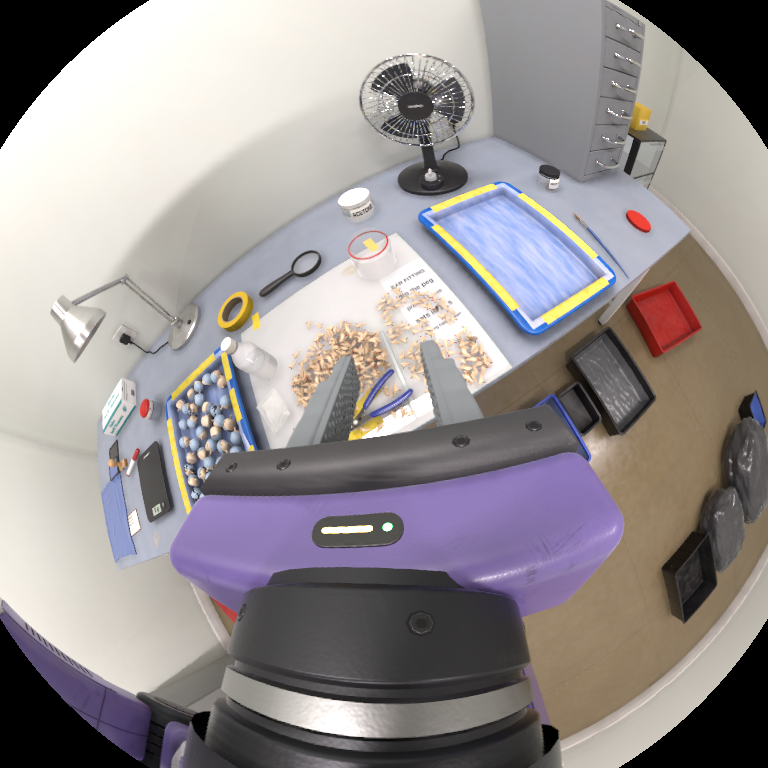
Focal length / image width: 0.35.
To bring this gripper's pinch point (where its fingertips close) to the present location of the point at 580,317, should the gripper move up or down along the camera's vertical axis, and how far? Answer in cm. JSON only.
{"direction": "up", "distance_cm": 11.6}

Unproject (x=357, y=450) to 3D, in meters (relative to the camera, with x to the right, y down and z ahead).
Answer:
(-0.007, 0.018, 0.073)

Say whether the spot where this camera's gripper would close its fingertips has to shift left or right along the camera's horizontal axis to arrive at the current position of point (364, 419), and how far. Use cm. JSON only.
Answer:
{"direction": "left", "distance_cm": 3.7}

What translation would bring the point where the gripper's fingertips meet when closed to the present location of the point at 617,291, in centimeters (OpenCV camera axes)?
(50.3, -18.7, 22.5)

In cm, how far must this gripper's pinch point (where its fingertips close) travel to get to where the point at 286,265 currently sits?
62.0

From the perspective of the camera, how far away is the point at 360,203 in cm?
57.6

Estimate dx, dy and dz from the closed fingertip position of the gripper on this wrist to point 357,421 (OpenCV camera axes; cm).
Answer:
(-4.9, 7.8, 27.9)

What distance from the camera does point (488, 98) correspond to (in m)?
0.51

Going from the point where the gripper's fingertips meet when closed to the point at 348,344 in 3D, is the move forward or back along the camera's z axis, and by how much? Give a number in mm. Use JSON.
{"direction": "forward", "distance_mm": 328}

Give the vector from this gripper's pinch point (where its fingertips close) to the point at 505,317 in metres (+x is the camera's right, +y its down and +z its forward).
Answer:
(0.223, -0.111, 0.276)

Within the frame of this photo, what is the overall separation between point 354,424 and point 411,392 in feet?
0.37

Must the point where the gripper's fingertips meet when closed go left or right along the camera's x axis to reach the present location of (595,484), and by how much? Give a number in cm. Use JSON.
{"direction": "right", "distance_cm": 4.1}

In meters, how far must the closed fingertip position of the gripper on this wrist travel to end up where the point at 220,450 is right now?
0.50

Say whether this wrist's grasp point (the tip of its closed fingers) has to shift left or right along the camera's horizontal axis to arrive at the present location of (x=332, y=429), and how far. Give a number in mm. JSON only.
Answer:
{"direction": "left", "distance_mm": 26}

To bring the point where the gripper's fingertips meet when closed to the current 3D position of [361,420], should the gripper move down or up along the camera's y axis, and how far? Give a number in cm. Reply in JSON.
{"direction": "down", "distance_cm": 7.6}

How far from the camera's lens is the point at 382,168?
0.69m

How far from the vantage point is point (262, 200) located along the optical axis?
0.62 meters

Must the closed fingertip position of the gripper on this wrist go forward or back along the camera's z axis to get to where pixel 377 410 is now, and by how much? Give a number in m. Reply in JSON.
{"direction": "forward", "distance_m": 0.271}
